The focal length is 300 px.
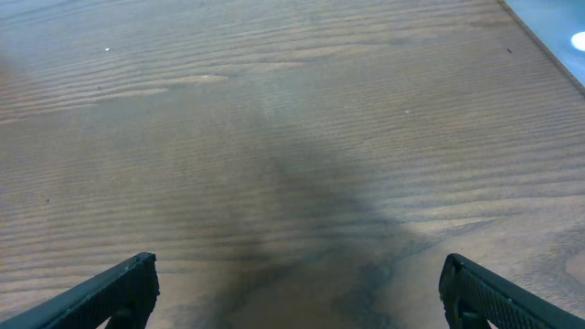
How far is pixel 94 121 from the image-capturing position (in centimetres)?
28.4

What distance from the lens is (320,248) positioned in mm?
192

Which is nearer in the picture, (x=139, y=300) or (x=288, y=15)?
(x=139, y=300)

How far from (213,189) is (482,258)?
0.605 feet

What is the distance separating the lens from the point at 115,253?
208 mm

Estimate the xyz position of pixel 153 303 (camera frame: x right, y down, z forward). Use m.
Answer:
(-0.045, 0.045, 0.095)

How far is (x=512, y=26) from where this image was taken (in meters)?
0.278

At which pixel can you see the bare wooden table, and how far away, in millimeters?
(273,137), 244 millimeters

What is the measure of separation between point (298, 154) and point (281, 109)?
5.2 cm

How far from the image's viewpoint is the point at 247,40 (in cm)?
31.9

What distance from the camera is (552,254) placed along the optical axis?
0.172m

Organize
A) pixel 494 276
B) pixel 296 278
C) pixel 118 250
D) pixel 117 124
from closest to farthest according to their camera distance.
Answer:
1. pixel 494 276
2. pixel 296 278
3. pixel 118 250
4. pixel 117 124

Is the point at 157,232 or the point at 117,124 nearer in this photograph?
the point at 157,232

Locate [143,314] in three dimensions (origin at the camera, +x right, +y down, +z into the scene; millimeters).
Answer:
(-45, 45, 88)

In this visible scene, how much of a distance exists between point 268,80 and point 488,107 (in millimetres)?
188

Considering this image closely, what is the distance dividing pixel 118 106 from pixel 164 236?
15.8cm

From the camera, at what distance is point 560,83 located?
0.771 feet

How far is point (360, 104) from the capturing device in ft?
0.824
